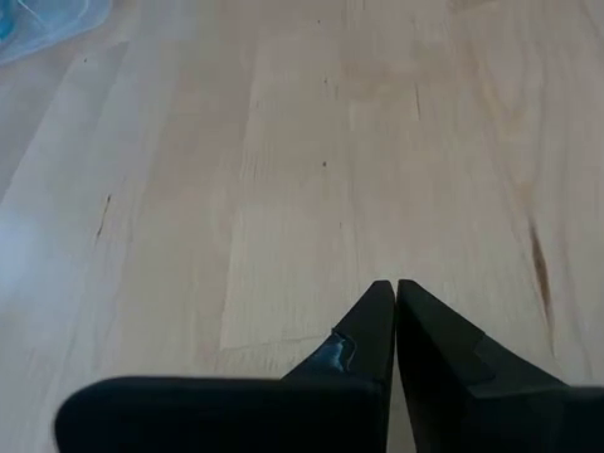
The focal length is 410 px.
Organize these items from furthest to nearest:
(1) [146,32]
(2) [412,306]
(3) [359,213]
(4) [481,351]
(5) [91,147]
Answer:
(1) [146,32] → (5) [91,147] → (3) [359,213] → (2) [412,306] → (4) [481,351]

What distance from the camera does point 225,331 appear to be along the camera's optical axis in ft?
0.43

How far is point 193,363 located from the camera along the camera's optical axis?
0.13m

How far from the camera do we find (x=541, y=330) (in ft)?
0.32

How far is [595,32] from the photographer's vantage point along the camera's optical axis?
5.43 inches

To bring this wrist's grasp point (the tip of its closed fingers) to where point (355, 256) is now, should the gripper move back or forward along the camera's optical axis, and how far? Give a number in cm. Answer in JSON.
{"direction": "forward", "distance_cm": 2.2}

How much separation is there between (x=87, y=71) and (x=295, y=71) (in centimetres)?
15.2

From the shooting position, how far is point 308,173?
15.5 centimetres

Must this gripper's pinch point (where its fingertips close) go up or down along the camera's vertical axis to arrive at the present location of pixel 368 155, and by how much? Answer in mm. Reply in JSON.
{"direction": "up", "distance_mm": 46}

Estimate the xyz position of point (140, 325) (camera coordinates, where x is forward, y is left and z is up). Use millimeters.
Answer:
(146, 55, -34)

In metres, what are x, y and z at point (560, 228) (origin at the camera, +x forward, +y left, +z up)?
(0.109, -0.074, 0.000)

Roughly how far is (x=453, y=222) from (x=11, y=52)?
0.36 meters

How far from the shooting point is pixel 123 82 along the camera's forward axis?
24.3 centimetres

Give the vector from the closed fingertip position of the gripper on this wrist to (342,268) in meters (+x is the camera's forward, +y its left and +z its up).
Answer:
(0.021, 0.008, 0.007)

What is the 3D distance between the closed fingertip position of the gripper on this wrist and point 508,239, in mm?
42

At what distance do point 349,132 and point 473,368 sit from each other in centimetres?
11.5

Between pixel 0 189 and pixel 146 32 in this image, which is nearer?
pixel 0 189

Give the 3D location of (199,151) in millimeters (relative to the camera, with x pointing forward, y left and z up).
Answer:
(186, 45, 33)

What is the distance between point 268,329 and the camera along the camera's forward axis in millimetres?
126

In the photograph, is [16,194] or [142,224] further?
[16,194]

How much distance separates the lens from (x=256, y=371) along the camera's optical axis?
0.12m

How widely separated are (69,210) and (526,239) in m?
0.19

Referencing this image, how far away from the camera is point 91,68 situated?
268 mm

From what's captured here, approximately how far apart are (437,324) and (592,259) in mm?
59

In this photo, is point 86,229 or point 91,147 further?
point 91,147

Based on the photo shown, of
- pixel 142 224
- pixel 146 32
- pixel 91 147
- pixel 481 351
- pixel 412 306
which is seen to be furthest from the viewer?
pixel 146 32

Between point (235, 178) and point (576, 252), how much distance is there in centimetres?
12.3
